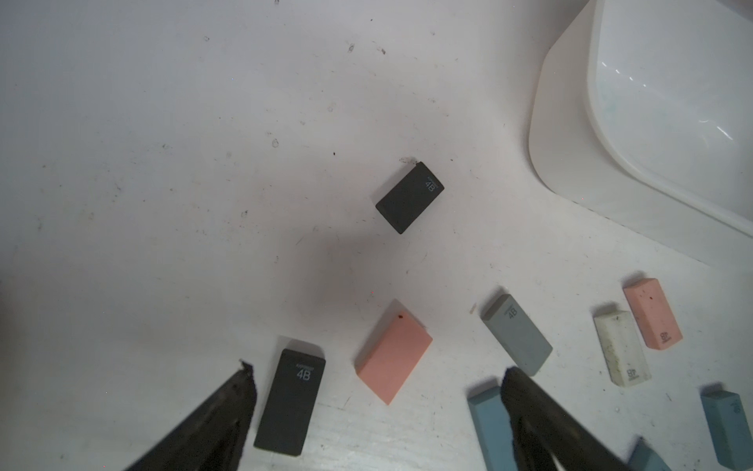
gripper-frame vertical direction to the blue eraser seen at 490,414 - Down
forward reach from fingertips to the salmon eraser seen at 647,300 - 9.3 centimeters
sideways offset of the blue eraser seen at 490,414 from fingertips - Right: 7.0 centimeters
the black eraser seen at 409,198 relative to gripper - Right: 2.3 centimeters, up: 2.6 centimeters, forward: 10.5 centimeters
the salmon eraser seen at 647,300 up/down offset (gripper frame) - Down: 4.6 centimeters
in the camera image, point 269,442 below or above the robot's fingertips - Below
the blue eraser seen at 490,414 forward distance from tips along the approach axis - 3.4 centimeters
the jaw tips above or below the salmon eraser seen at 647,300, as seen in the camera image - Below
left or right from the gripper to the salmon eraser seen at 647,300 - Right
